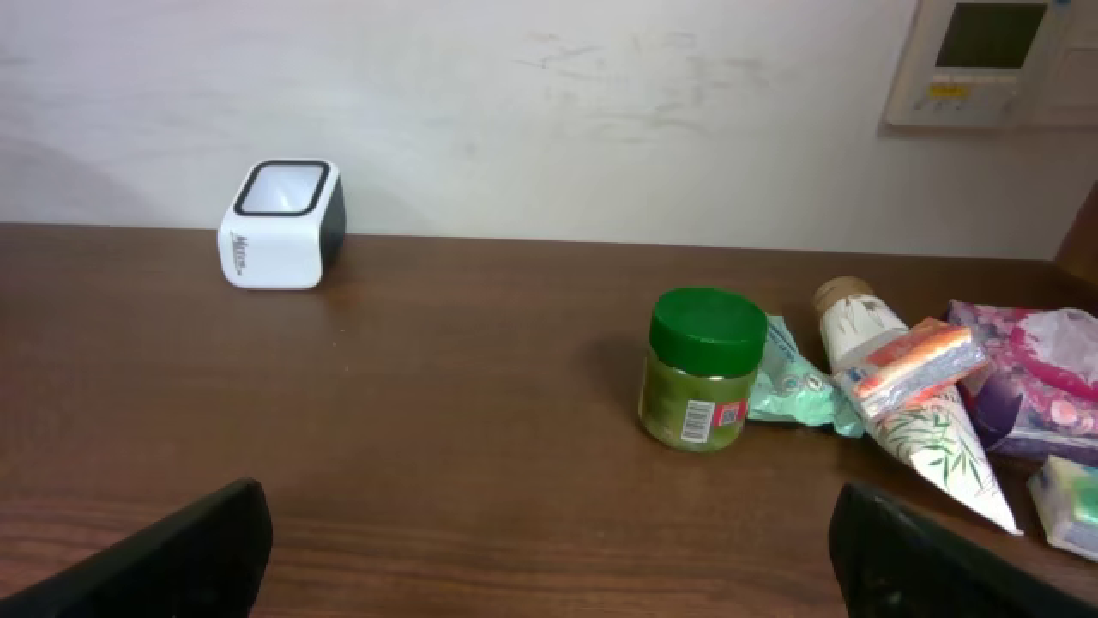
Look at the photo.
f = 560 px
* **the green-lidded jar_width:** 63 mm
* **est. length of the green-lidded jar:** 101 mm
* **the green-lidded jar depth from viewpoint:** 312 mm
